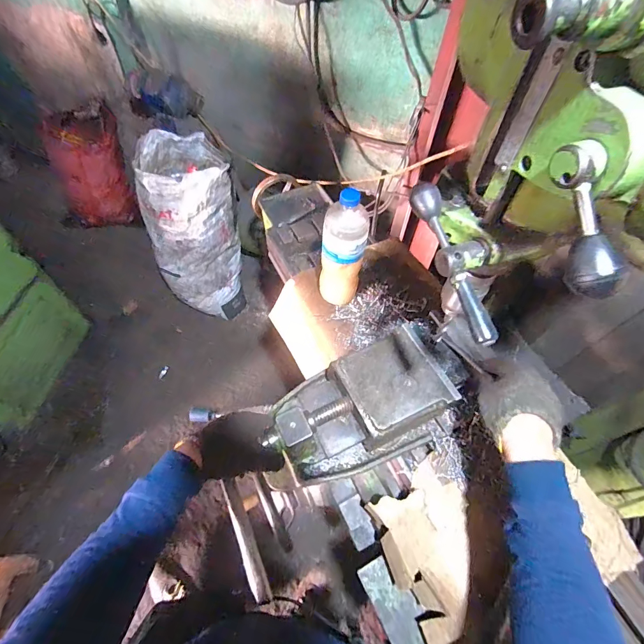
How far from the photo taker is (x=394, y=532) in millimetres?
611

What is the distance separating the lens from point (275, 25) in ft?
4.433

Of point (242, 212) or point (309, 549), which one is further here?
point (242, 212)

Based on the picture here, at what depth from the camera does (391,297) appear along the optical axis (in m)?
0.771

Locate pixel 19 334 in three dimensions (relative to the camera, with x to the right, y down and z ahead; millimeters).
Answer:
(-1117, 46, 1361)

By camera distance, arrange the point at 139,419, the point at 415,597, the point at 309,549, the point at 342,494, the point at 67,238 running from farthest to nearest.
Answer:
1. the point at 67,238
2. the point at 139,419
3. the point at 309,549
4. the point at 342,494
5. the point at 415,597

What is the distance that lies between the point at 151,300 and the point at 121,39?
1099 millimetres

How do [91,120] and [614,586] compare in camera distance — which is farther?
[91,120]

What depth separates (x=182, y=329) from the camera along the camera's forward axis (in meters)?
1.771

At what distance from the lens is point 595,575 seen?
36.7cm

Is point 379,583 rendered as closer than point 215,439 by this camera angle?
No

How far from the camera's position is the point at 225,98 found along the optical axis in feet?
5.366

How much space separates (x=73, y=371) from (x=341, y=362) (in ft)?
4.782

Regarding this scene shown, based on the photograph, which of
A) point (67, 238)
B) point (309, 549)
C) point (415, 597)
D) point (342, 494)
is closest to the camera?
point (415, 597)

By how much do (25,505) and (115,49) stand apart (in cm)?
183.6

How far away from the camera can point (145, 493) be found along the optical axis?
427 mm

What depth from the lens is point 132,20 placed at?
1494 mm

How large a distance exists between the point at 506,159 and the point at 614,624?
427mm

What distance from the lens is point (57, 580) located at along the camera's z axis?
35.3cm

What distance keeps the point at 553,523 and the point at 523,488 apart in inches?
1.57

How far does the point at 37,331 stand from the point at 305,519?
124.3 centimetres

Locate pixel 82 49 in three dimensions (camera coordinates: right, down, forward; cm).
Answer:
(-105.5, -120.2, 162.5)

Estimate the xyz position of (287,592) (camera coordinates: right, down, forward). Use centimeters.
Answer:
(-11.4, 90.8, 123.6)
